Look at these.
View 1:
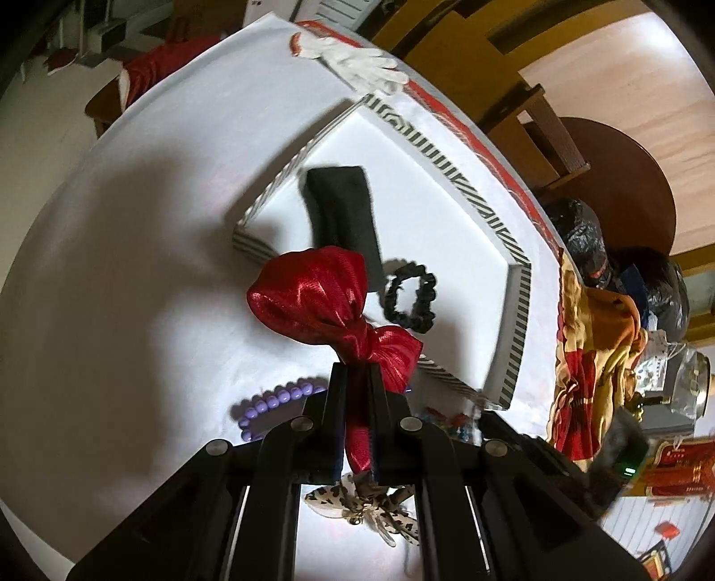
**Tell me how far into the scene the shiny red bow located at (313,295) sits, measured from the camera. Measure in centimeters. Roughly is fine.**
11 cm

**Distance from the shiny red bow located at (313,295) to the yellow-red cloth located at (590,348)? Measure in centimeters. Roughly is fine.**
74 cm

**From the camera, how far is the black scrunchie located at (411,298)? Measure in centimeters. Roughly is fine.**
26 cm

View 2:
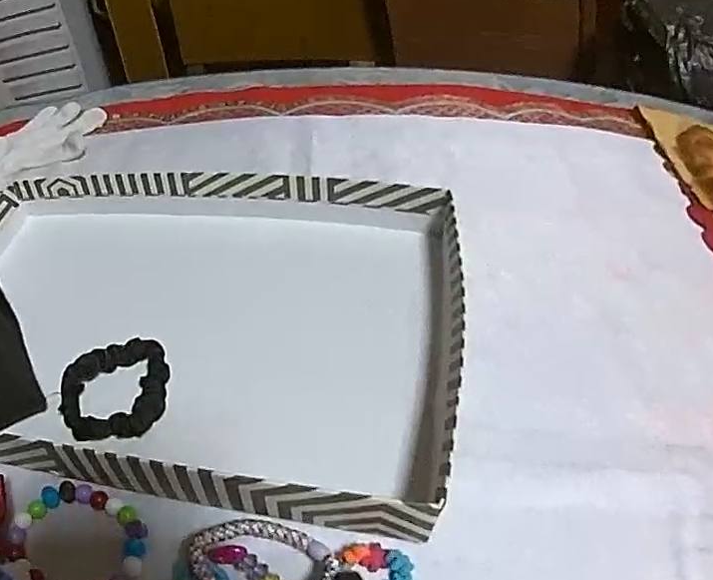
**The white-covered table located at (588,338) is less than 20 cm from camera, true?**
no

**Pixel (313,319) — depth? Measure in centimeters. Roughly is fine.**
35 cm

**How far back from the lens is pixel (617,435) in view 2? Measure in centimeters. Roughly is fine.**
31 cm

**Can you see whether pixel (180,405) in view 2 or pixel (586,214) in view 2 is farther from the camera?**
pixel (586,214) in view 2

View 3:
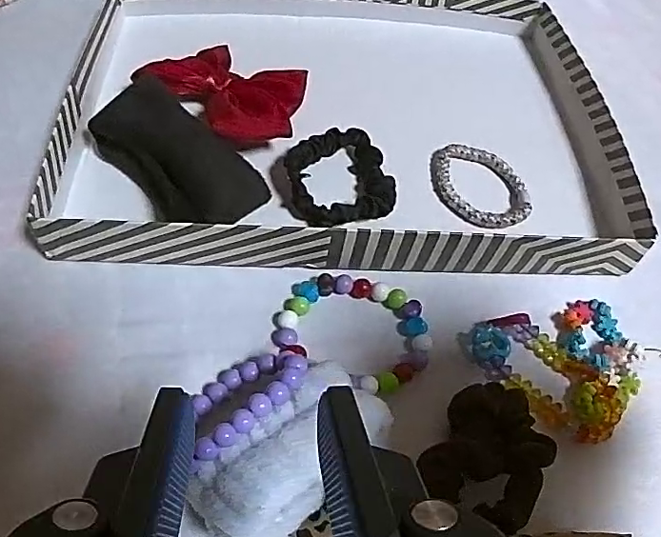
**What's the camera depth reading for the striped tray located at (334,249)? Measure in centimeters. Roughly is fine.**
28 cm

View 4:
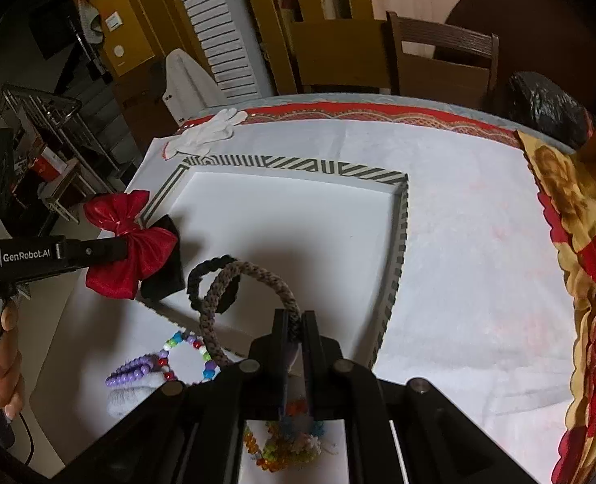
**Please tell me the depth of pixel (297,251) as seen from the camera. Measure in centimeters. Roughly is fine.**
26 cm

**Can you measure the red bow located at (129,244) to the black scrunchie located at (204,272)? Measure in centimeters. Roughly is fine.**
10 cm

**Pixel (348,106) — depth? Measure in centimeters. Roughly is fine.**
42 cm

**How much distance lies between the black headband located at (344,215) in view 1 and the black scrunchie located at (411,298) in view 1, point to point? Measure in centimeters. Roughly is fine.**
11 cm

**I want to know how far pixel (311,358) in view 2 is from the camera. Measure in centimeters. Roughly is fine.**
33 cm

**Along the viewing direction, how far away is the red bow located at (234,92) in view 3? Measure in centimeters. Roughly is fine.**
32 cm

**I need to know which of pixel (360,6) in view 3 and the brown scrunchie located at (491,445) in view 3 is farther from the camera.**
pixel (360,6) in view 3

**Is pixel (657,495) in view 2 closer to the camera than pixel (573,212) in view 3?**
yes

